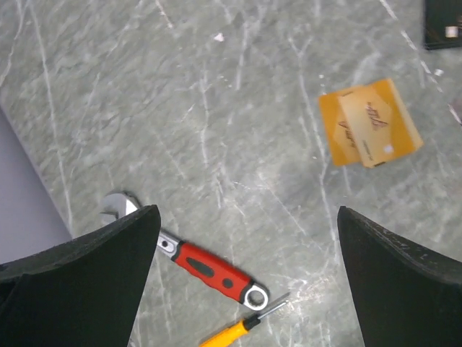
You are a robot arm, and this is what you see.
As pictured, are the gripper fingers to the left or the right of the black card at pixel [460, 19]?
left
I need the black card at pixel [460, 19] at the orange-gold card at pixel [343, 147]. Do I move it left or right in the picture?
left
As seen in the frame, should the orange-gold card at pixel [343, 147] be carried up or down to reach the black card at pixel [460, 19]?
up
